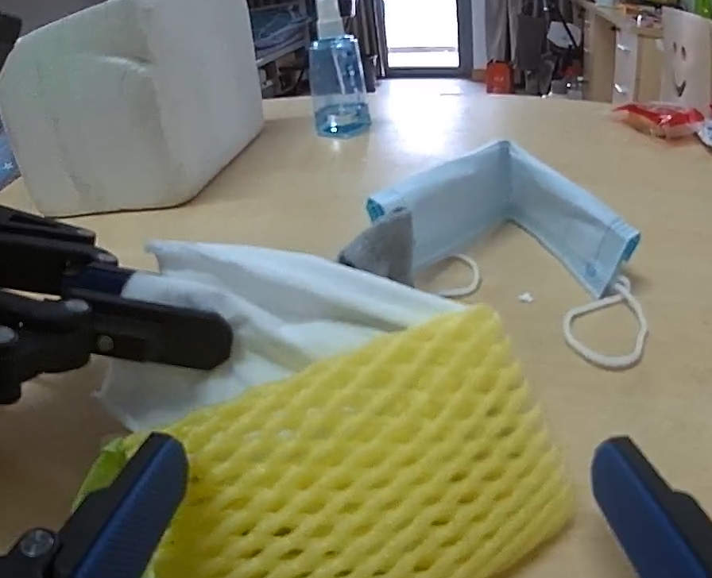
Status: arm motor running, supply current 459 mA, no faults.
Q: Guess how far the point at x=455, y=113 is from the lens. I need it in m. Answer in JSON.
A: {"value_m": 0.430}
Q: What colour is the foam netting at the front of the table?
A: The foam netting is yellow.
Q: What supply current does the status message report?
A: 459 mA
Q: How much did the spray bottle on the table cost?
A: Can't tell from the photo.
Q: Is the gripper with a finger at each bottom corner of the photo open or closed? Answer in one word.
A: Open
